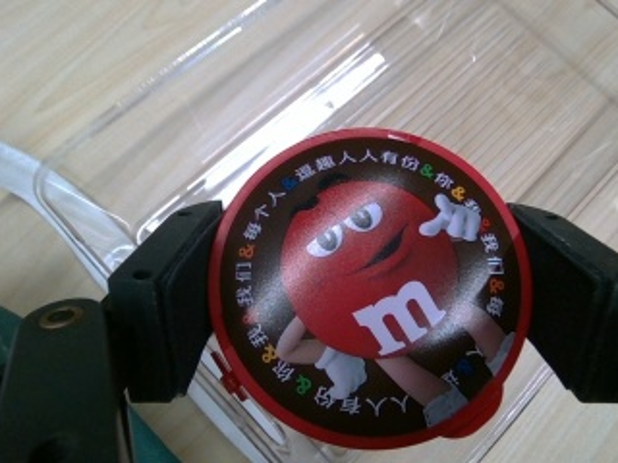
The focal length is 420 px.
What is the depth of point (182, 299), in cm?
7.3
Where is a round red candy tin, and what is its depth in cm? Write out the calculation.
Location: (367, 286)
Endpoints: (211, 289), (530, 289)
Size in pixels = 530 − 211 = 319 px
Physical size ≈ 5.6 cm
Depth = focal length × physical size ÷ size in pixels = 420 × 5.6 ÷ 319 = 7.4 cm
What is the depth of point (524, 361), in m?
0.20
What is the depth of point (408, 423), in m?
0.07
